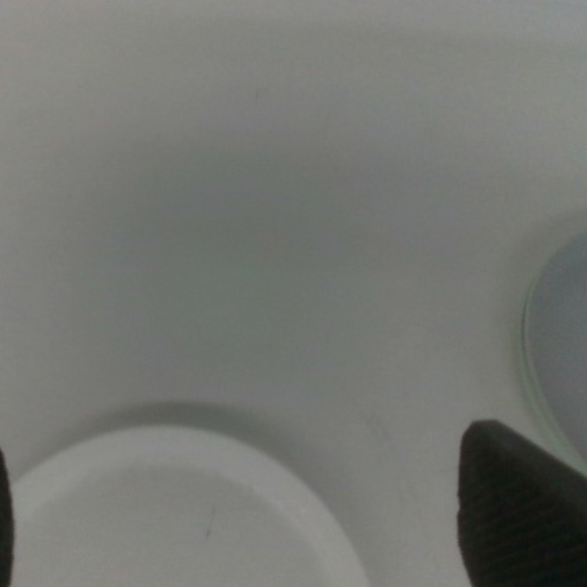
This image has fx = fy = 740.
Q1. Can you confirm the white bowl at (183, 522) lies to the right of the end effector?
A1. No

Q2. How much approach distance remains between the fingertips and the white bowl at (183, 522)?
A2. In the gripper's forward direction, the gap from the tips to the white bowl at (183, 522) measures 18.7 cm.

